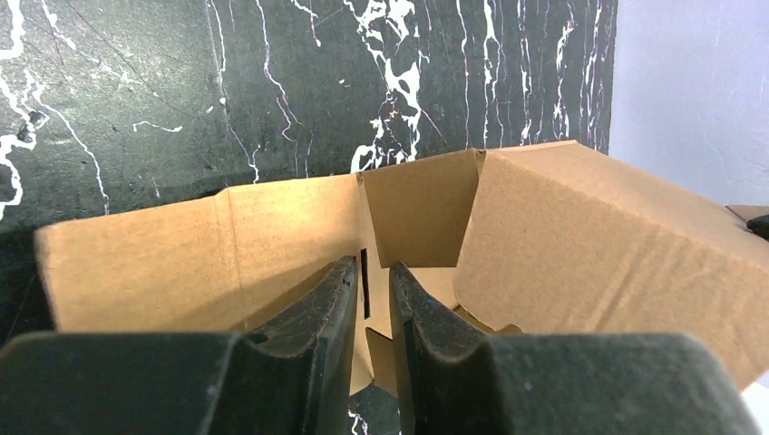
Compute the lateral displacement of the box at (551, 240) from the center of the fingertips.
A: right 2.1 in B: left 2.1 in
A: right 2.1 in
